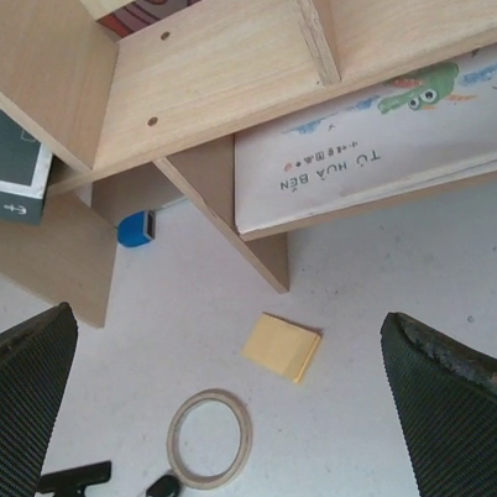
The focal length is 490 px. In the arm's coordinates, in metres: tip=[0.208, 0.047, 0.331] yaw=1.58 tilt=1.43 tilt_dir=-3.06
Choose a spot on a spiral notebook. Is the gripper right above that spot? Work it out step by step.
Spiral notebook: at (422, 121)
Going straight down, the gripper lands at: (410, 466)
Offset right in the image ≈ 0.070 m
Offset up in the image ≈ 0.226 m
Image right, in the arm's axes = (cos(yaw), sin(yaw)) = (cos(1.58), sin(1.58)) = (-0.009, 1.000)
Image up, in the arm's axes = (-sin(yaw), cos(yaw)) = (-1.000, -0.009)
Move = offset right × image right + offset up × image up = 0.070 × (-0.009, 1.000) + 0.226 × (-1.000, -0.009) = (-0.227, 0.068) m
Target = tip + move = (0.208, 0.047) + (-0.227, 0.068) = (-0.019, 0.115) m
Distance to move = √((-0.227)² + 0.068²) = 0.237 m
Lined up (within 0.02 m)? 0.237 ≥ 0.02, so no
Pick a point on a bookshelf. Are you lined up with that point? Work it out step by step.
Bookshelf: at (212, 98)
Going straight down, the gripper lands at: (410, 466)
Offset right in the image ≈ -0.055 m
Offset up in the image ≈ 0.204 m
Image right, in the arm's axes = (cos(yaw), sin(yaw)) = (cos(1.58), sin(1.58)) = (-0.009, 1.000)
Image up, in the arm's axes = (-sin(yaw), cos(yaw)) = (-1.000, -0.009)
Move = offset right × image right + offset up × image up = -0.055 × (-0.009, 1.000) + 0.204 × (-1.000, -0.009) = (-0.204, -0.057) m
Target = tip + move = (0.208, 0.047) + (-0.204, -0.057) = (0.004, -0.010) m
Distance to move = √((-0.204)² + (-0.057)²) = 0.212 m
Lined up (within 0.02 m)? 0.212 ≥ 0.02, so no
